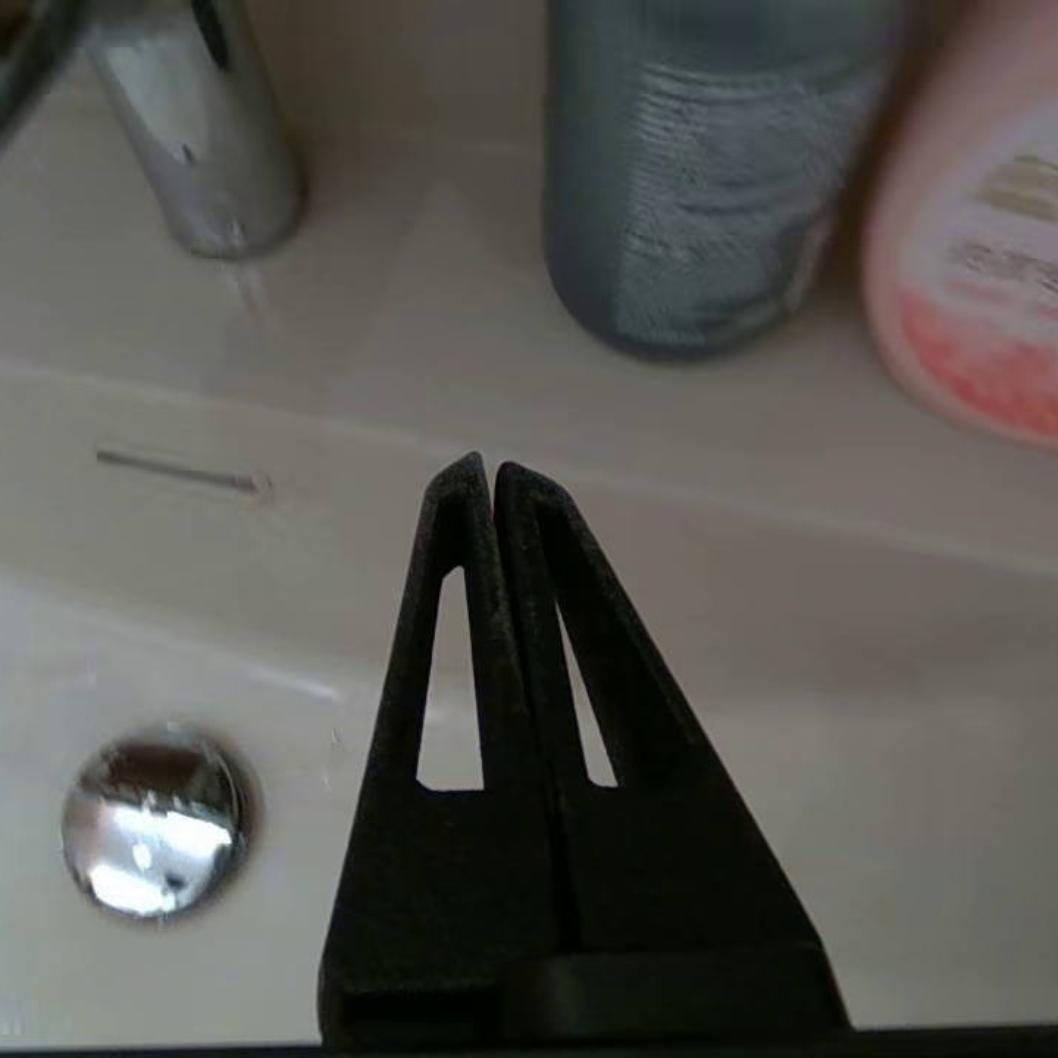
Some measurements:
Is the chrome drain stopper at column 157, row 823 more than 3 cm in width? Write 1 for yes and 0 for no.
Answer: 1
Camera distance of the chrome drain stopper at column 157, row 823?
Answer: ~13.2 in
